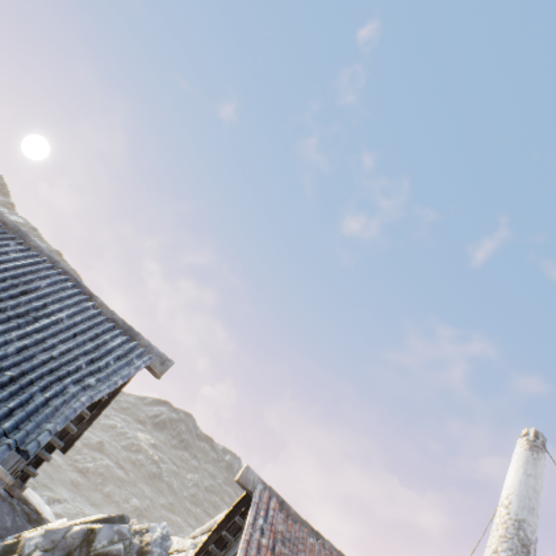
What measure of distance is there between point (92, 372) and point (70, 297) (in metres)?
1.84

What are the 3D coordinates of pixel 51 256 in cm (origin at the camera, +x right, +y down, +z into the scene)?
(-449, -42, 826)

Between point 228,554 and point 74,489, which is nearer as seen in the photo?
point 228,554

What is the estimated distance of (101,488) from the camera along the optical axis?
191ft

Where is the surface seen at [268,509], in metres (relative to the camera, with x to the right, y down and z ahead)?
(-0.19, 4.50, 8.26)

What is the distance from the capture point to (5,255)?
24.6 feet

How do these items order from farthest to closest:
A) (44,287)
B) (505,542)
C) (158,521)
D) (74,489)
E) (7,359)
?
(158,521), (74,489), (505,542), (44,287), (7,359)

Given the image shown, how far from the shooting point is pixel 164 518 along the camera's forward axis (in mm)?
69607

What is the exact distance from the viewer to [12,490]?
8166 mm

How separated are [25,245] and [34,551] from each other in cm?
1032

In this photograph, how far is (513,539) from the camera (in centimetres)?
1034

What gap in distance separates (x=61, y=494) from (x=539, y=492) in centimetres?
5038

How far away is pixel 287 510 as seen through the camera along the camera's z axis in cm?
864

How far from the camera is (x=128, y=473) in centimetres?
7068

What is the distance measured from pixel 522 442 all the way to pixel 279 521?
811 centimetres

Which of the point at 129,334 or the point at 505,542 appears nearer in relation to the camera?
the point at 129,334

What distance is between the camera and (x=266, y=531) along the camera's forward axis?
7.68 meters

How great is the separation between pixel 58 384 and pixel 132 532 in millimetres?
11522

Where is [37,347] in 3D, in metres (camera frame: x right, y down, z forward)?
(-3.67, 1.06, 6.35)

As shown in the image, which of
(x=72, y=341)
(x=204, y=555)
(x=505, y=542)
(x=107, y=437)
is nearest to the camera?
(x=72, y=341)

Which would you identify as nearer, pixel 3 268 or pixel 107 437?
pixel 3 268

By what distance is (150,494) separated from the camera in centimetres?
7213

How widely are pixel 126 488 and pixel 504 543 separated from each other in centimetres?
6752
